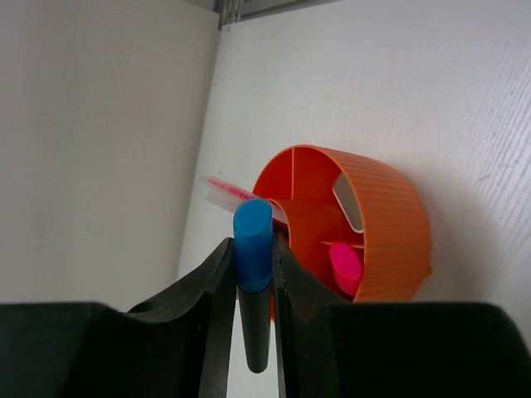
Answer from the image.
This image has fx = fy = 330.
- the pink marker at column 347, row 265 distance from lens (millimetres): 208
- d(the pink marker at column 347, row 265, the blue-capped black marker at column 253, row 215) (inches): 4
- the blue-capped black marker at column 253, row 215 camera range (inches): 5
